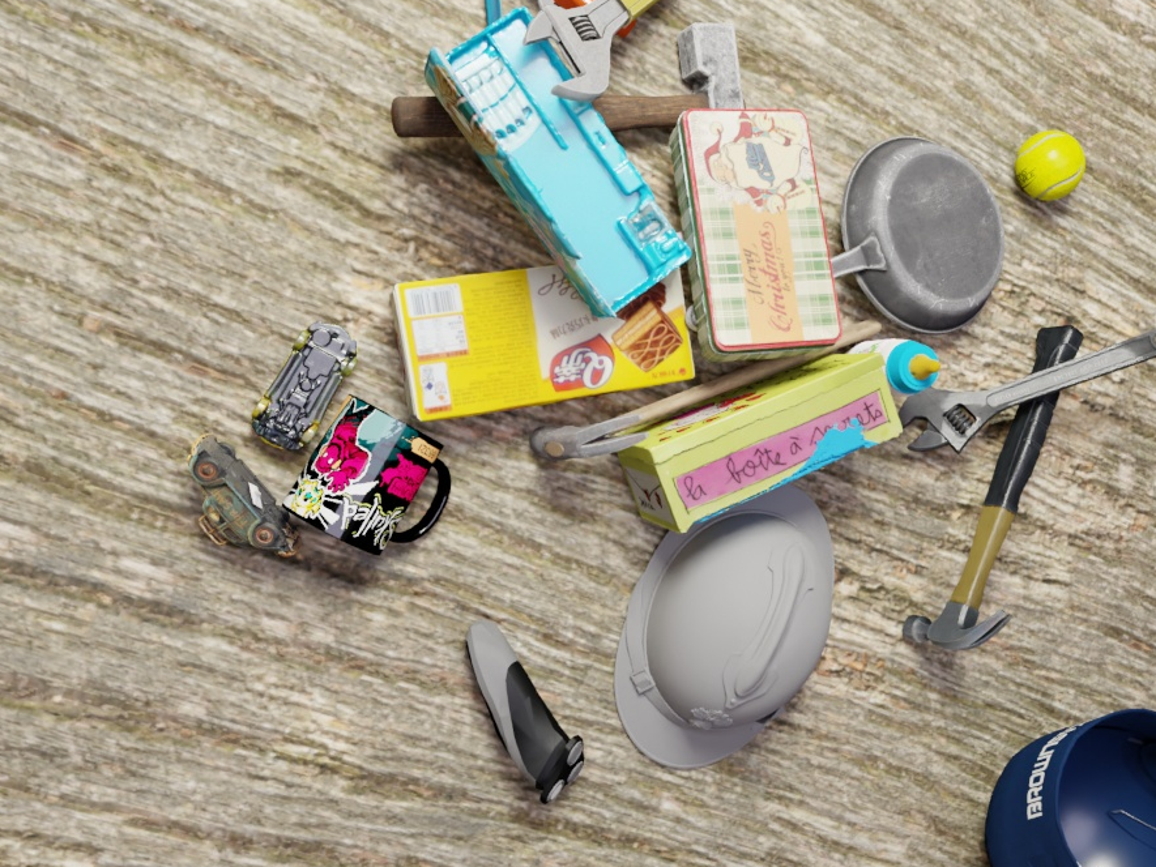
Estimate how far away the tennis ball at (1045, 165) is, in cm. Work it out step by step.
Edges: (1014, 165), (1086, 164)
Physical size ≈ 7.0 cm
Apparent size = √((1086 − 1014)² + (165 − 164)²) = 72 px
Focal length ≈ 1200 px
Distance from the camera = focal length × physical size / apparent size = 1200 × 7.0 / 72 = 116.7 cm
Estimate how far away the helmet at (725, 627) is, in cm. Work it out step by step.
Edges: (763, 493), (694, 769)
Physical size ≈ 24.2 cm
Apparent size = √((763 − 694)² + (769 − 493)²) = 284 px
Distance from the camera = focal length × physical size / apparent size = 1200 × 24.2 / 284 = 102.3 cm
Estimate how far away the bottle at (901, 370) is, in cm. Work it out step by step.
Edges: (847, 351), (935, 351)
Physical size ≈ 7.7 cm
Apparent size = 935 − 847 = 88 px
Distance from the camera = focal length × physical size / apparent size = 1200 × 7.7 / 88 = 105.0 cm
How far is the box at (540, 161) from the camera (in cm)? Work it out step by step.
Edges: (468, 38), (646, 291)
Physical size ≈ 22.9 cm
Apparent size = √((646 − 468)² + (291 − 38)²) = 309 px
Distance from the camera = focal length × physical size / apparent size = 1200 × 22.9 / 309 = 88.9 cm
